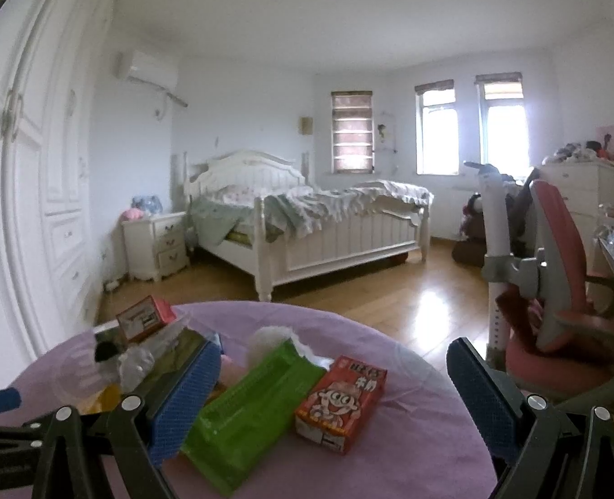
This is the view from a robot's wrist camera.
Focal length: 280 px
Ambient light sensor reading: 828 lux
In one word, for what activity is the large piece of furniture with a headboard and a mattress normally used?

Sleeping

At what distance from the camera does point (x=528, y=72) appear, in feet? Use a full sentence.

Point (x=528, y=72) has a depth from the camera of 7 feet.

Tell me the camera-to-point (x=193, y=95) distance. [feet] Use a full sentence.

In this image, the depth of point (x=193, y=95) is roughly 10 feet.

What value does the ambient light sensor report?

The ambient light sensor reports a value of 828 lux.

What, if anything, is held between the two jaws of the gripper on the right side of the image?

Nothing is held.

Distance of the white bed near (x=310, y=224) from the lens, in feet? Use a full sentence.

The estimated depth of the white bed near (x=310, y=224) from the camera is 6 feet.

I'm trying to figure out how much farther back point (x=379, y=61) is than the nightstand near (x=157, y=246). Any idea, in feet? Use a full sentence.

In this image, point (x=379, y=61) is behind the nightstand near (x=157, y=246) by roughly 4 feet.

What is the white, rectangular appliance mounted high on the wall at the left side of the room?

It is an air conditioner.

